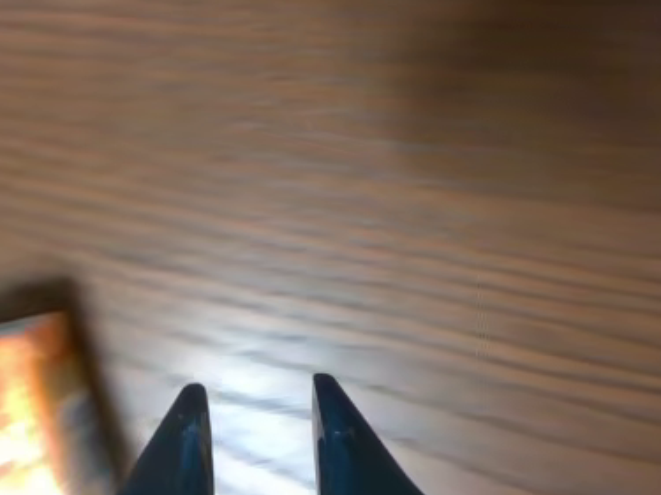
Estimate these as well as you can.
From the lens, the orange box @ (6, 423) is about 6.5 inches away.
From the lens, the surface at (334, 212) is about 6.5 inches away.
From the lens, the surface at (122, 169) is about 6.7 inches away.
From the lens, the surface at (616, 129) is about 6.0 inches away.
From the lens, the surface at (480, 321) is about 6.6 inches away.
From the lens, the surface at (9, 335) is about 6.4 inches away.
